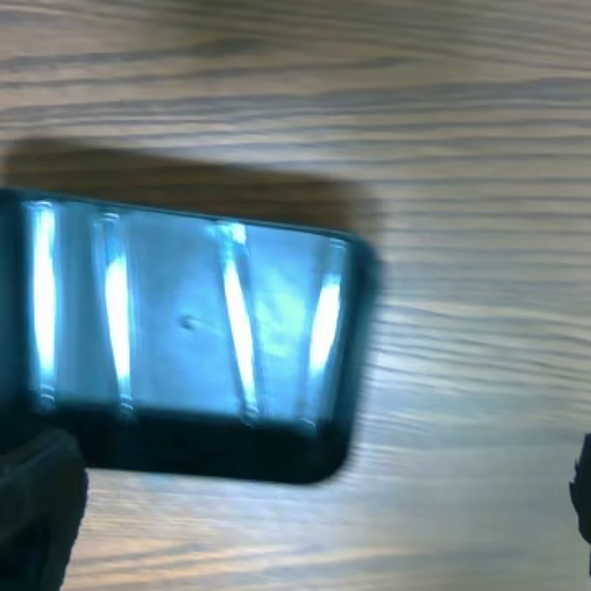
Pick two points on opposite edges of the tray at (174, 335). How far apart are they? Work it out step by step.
Real span ≈ 13.6 cm
Edges: (146, 472), (173, 211)
Apparent span = √((173 − 146)² + (472 − 211)²) = 262 px
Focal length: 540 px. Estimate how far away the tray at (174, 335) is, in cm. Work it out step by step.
Distance = focal length × real span / apparent span = 540 × 13.6 / 262 = 28.0 cm
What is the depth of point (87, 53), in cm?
24.7
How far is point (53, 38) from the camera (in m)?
0.24
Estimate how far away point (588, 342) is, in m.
0.31
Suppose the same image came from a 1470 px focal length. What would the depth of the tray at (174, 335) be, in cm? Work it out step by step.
Distance = focal length × real span / apparent span = 1470 × 13.6 / 262 = 76.3 cm
